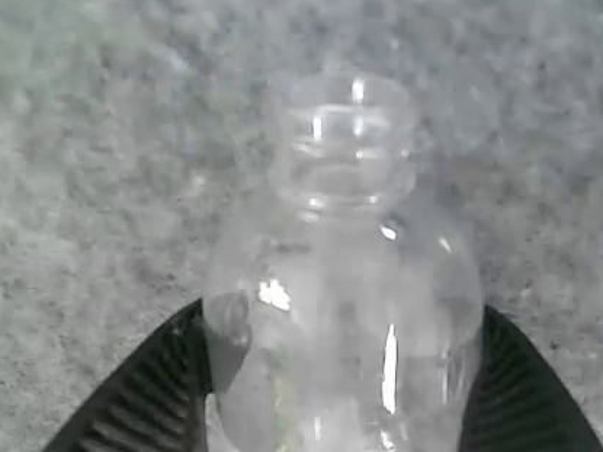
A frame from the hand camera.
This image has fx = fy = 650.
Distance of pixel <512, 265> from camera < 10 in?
Yes
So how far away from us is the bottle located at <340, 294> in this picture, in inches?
Approximately 4.7 in
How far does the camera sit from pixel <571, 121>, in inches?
Approximately 4.0 in
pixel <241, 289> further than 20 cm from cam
No
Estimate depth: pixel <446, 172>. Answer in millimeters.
Approximately 110 mm
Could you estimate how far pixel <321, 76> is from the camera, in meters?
Approximately 0.106 m
